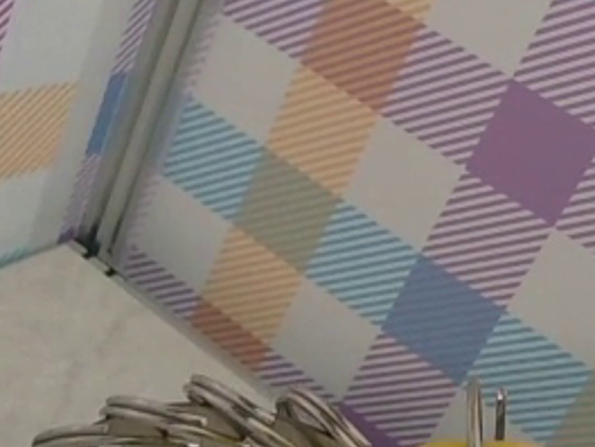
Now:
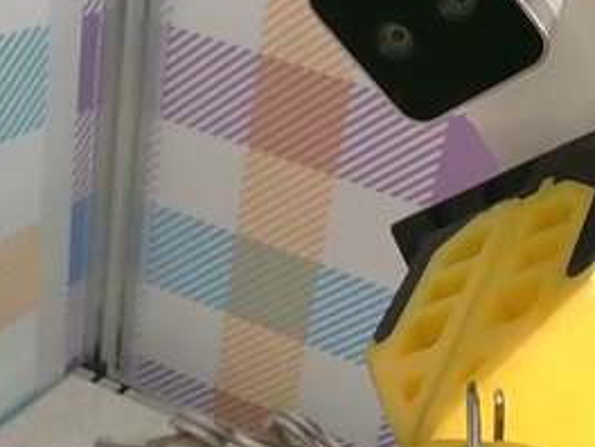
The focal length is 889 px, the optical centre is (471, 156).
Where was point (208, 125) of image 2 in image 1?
[266, 31]
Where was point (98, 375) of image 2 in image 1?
[89, 252]
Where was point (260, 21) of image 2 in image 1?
out of view
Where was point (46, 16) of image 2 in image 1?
out of view
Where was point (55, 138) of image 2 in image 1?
[114, 2]
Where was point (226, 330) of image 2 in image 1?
[227, 242]
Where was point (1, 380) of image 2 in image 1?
out of view
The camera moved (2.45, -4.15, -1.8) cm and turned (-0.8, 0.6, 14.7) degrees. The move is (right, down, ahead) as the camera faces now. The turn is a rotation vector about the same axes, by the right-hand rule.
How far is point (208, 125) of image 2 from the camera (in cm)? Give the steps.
Same point in image 1: (266, 31)
Lens distortion: small
With the camera's turn undone = (266, 31) rotated by (0.8, -0.6, -14.7) degrees = (229, 76)
Parallax in y = 76 - 125 = -49 px
Pixels from centre = 76 - 156 = -80 px
Depth = (focal length · move down - pixels from centre · move ahead) / parallax = (889 · (-4.15) - (-80) · (-1.8)) / (-49) = (-3689.35 - 144) / (-49) = -3833.35 / (-49) = 78.2 cm
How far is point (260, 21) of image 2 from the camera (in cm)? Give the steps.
Same point in image 1: out of view, so can't triangulate
Depth ≈ 74.9 cm
